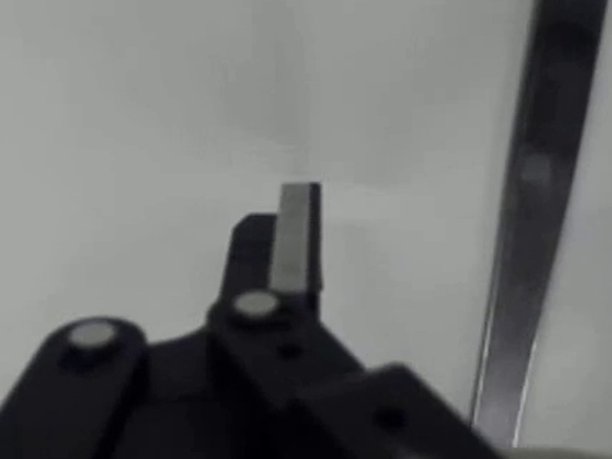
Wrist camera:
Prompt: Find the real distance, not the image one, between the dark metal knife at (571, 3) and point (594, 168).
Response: 0.032 meters

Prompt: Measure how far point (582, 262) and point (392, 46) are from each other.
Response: 0.055 meters

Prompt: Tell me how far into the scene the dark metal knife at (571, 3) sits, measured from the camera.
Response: 0.159 meters

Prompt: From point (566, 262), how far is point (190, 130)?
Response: 0.073 meters

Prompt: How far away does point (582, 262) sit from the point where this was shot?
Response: 0.182 meters

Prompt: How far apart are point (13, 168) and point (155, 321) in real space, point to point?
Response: 0.039 meters

